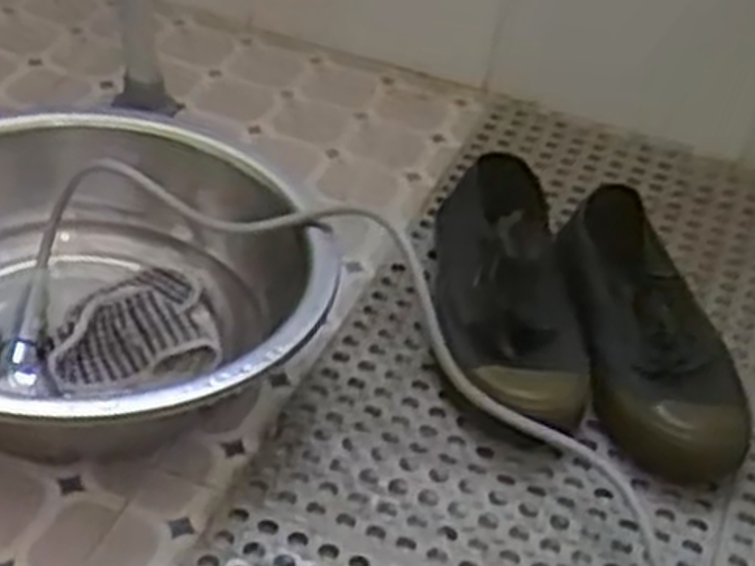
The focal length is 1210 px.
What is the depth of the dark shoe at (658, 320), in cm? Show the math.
Edge pixels: (578, 205), (728, 476)
True size across the line of sight ≈ 21.7 cm
Size in the image = √((728 − 578)² + (476 − 205)²) = 310 px
Depth = focal length × true size ÷ size in the image = 1210 × 21.7 ÷ 310 = 84.7 cm
